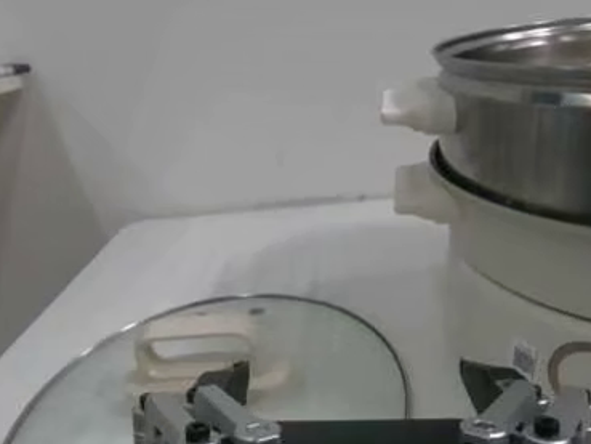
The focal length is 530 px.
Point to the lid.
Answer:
[293,348]

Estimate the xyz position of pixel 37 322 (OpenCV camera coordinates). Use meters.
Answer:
(-0.252, 0.100, 0.527)

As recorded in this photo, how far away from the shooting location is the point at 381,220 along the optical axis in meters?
0.649

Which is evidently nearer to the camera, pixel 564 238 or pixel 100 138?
pixel 564 238

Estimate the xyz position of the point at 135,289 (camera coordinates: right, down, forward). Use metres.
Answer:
(-0.168, 0.072, 0.564)

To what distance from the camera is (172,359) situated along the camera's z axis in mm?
361

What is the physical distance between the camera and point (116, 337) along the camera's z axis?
1.566 feet

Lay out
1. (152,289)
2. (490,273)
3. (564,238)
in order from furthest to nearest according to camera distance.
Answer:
1. (152,289)
2. (490,273)
3. (564,238)

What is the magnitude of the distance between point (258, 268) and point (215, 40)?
289mm

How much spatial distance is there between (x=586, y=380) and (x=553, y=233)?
0.089 meters

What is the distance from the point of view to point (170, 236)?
68.3cm

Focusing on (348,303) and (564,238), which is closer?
(564,238)

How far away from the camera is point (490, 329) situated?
0.323 m

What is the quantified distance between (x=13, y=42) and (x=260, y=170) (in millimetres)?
339

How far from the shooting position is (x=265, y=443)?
0.476ft

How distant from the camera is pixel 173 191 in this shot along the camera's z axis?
740mm

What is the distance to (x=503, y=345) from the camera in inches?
12.39

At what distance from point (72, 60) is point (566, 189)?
62.4 cm
